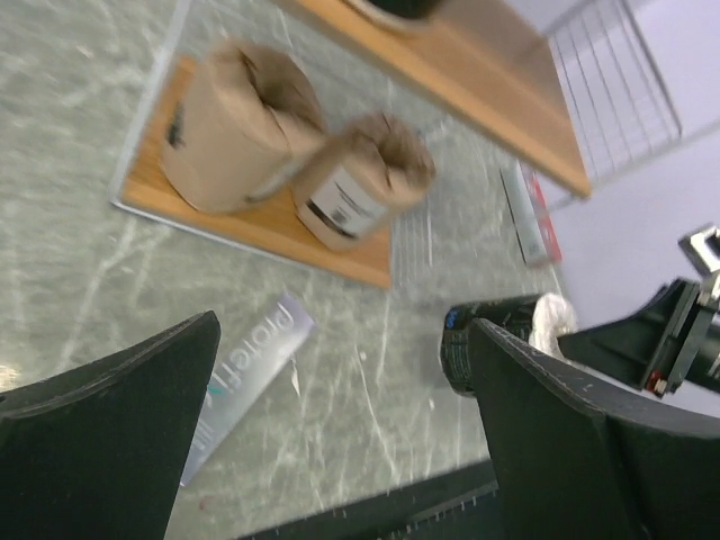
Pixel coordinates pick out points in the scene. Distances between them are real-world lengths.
The estimated distance from the spot at (x=156, y=228) to the spot at (x=545, y=168) is 31.9 cm.
From the lens, the spot at (x=705, y=203) is about 70.1 cm away.
In this photo, of the spot at (x=156, y=228) and the spot at (x=486, y=52), the one closer to the camera is the spot at (x=486, y=52).
From the lens, the spot at (x=219, y=515) is about 33.6 cm away.
Of the pair the spot at (x=545, y=168) and the spot at (x=559, y=457), the one farther out is the spot at (x=545, y=168).
